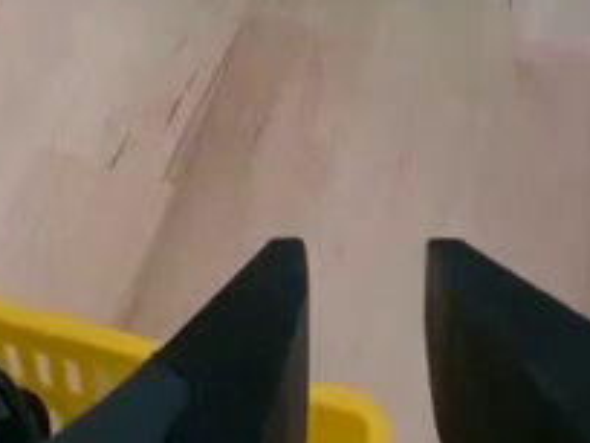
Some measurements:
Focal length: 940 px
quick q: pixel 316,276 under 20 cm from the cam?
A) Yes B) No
B) No

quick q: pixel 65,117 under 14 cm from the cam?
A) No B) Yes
A) No

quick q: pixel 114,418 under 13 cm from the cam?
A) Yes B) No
A) Yes

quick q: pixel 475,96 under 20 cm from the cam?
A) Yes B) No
B) No

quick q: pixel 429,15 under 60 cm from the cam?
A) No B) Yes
B) Yes

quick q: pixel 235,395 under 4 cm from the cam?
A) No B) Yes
A) No

